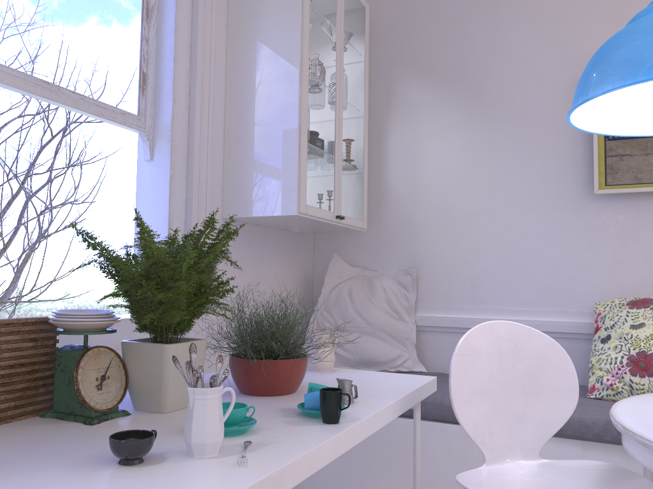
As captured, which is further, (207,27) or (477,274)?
(477,274)

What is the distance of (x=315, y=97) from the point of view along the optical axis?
2.58 metres

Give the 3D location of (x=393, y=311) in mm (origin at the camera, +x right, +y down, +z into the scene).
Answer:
(364, 364, 3086)

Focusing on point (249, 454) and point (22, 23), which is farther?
point (22, 23)

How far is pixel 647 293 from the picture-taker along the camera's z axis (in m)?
2.66

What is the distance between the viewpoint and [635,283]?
269cm

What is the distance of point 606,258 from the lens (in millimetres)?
2748

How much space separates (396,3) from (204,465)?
2.98 metres

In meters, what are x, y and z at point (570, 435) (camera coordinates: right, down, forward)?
(0.89, 0.70, 2.07)

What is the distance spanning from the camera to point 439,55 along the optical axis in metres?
3.17

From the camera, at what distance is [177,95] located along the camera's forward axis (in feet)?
7.76

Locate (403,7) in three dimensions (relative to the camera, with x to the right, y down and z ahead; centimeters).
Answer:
(45, -137, 328)

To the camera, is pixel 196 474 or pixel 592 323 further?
pixel 592 323

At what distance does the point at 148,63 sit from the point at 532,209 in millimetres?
1966

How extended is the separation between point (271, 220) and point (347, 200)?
450 millimetres

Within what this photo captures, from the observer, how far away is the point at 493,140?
301cm

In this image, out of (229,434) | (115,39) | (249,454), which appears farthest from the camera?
(115,39)

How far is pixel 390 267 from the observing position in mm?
3209

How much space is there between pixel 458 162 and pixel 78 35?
1.95m

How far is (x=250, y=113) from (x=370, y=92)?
104 centimetres

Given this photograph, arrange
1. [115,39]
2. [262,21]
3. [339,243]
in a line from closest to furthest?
[115,39]
[262,21]
[339,243]

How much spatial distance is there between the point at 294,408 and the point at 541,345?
774mm

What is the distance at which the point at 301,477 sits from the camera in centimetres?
107
